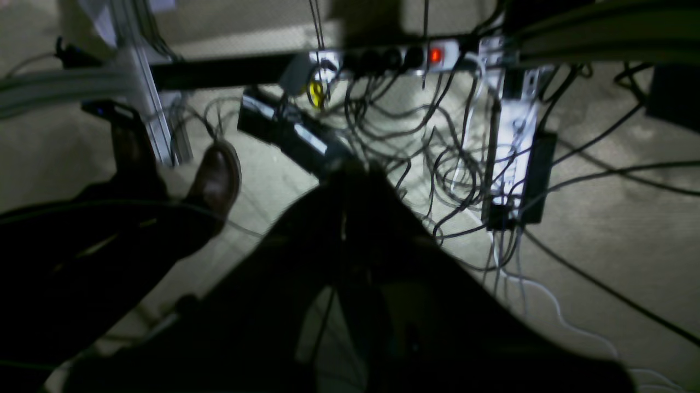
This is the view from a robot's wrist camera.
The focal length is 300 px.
Operator: Which of the two, pixel [193, 34] or pixel [191, 173], is further from the camera?
Robot: Pixel [191, 173]
Operator: Is pixel [612, 260] more distant from the camera than 40 centimetres?
Robot: Yes
Operator: Where along the depth axis is pixel [490, 208], counting from the camera? Report lengths in centimetres.
Robot: Approximately 67.5 centimetres
Operator: How far is it from pixel [612, 260] over to pixel [416, 180]? Report lengths in centimetres.
Robot: Approximately 54.5 centimetres
Operator: In three-dimensional space, how far apart are pixel [193, 34] and pixel [155, 66]? Report lengths in centimetres.
Robot: Approximately 11.4 centimetres
